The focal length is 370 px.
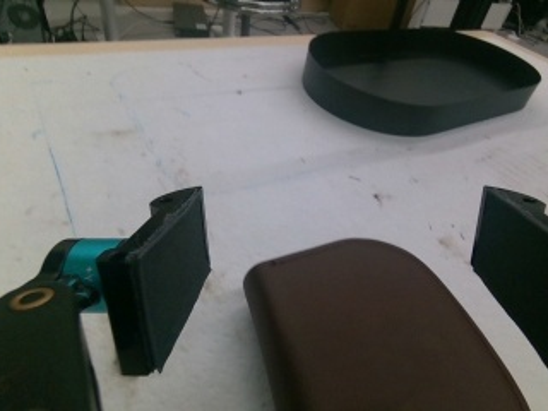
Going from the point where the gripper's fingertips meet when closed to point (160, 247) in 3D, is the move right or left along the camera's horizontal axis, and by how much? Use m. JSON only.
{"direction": "left", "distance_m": 0.043}

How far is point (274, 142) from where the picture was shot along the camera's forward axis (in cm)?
27.5

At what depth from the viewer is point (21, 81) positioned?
0.291 meters

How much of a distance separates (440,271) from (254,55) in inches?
11.47

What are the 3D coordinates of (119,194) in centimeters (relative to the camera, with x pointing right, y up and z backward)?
(-8.6, 0.6, -21.6)

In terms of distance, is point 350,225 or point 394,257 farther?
point 350,225

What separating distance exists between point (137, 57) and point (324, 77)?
0.562 ft

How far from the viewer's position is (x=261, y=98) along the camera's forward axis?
32.1cm

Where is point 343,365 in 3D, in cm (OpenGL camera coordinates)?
(2.4, -5.5, -12.7)

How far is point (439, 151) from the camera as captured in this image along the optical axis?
0.972 ft

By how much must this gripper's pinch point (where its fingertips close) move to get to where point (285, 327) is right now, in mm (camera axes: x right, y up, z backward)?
(-16, -37, -23)

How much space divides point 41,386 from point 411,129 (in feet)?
0.997

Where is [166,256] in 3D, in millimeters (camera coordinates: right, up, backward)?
(-22, -10, -79)

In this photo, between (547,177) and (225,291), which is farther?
(547,177)

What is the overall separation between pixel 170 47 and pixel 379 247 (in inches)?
12.07

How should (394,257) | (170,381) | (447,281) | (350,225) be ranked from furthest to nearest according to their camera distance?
(350,225) → (447,281) → (394,257) → (170,381)

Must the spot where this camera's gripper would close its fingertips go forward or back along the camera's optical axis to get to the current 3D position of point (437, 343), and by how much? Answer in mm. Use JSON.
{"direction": "forward", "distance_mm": 25}

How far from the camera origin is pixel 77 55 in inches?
13.15

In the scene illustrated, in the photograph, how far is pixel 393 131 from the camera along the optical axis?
302mm

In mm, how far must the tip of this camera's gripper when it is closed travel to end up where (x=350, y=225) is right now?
111

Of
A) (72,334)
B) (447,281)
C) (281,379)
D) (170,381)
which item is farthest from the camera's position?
(447,281)

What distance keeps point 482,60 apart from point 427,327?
1.473ft

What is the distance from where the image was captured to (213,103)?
0.304m

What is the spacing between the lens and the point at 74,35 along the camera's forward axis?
172.7 cm

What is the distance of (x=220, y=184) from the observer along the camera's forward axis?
0.765ft

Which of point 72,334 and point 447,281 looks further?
point 447,281

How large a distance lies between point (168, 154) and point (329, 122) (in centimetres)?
13.3
